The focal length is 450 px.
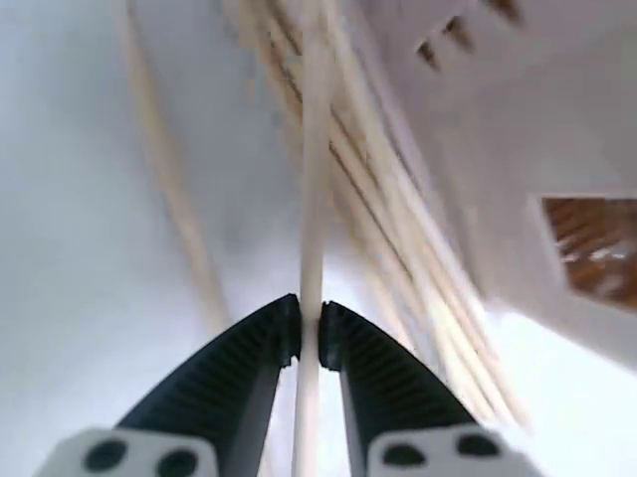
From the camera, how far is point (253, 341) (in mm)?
112

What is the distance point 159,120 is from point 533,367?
154 mm

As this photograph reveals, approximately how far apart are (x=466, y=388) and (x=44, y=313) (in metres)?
0.139

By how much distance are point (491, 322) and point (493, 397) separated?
0.093 feet

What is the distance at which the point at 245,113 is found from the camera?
13.7 centimetres

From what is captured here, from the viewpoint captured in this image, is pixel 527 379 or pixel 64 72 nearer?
pixel 64 72

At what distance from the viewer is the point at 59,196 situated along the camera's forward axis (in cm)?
12.8

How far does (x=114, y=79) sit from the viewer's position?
0.127 m

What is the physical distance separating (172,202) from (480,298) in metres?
0.108

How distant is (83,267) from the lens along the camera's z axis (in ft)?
0.431

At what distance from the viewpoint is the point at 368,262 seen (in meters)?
0.152

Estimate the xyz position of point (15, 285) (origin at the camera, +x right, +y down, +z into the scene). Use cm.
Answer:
(-9.0, 1.3, 12.9)

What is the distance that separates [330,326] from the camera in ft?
0.402

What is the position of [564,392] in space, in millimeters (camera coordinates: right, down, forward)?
(90, 58, 171)

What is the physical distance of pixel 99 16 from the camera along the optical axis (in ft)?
0.410

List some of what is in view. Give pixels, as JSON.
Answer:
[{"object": "single chopstick", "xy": [312, 199]}]
